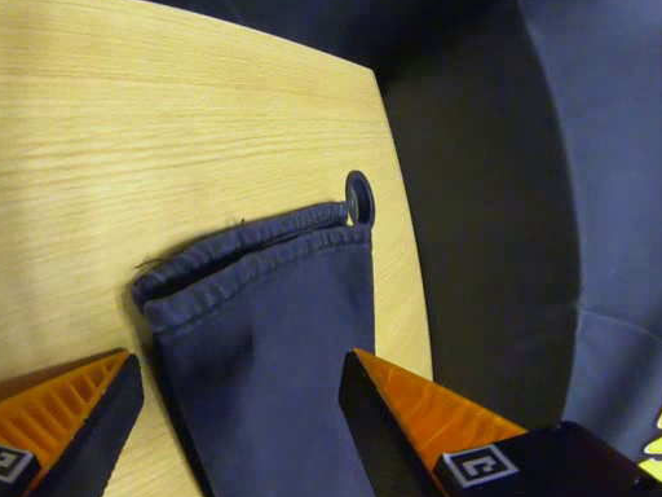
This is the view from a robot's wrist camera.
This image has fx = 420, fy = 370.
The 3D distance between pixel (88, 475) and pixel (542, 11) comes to 19.1 inches.
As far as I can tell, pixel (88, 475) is 3.1 inches from the camera.
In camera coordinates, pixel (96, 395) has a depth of 4.0 inches.
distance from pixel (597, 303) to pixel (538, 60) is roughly 11.1 inches
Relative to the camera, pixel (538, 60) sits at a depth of 13.2 inches.
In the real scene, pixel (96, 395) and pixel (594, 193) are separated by 16.6 inches, point to point.
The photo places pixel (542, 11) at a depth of 12.2 inches.
